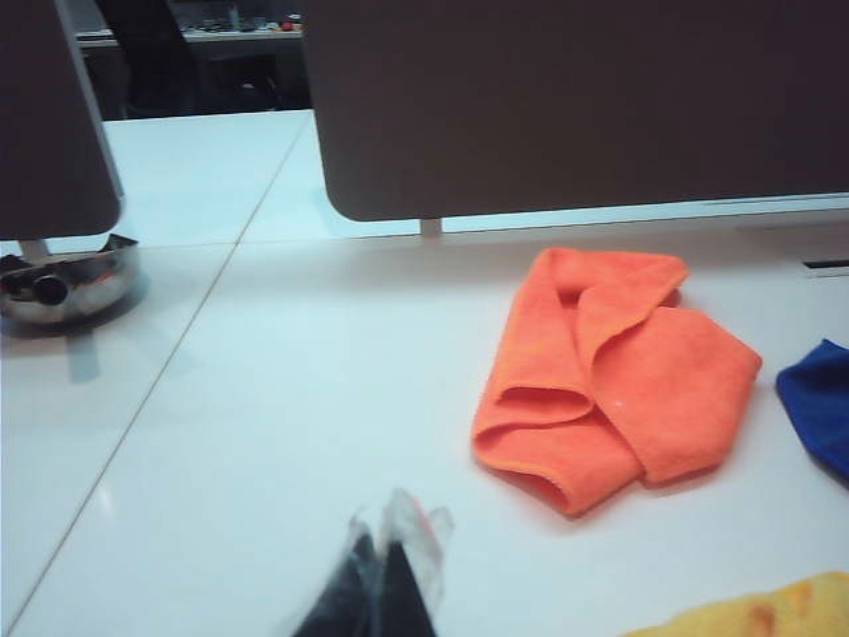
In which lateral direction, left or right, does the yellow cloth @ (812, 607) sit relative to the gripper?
right

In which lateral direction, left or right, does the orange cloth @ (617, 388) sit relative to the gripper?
right

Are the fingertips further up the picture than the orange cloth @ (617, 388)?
no

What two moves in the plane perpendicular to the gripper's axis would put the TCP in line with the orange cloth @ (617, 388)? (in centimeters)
right: 11.6 centimeters / down: 13.1 centimeters

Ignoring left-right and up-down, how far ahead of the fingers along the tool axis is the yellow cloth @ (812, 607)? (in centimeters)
around 7.2 centimeters

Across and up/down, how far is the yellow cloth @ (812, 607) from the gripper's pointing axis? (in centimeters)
right: 14.0 centimeters / down: 11.0 centimeters

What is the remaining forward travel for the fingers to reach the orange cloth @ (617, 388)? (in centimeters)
around 23.2 centimeters

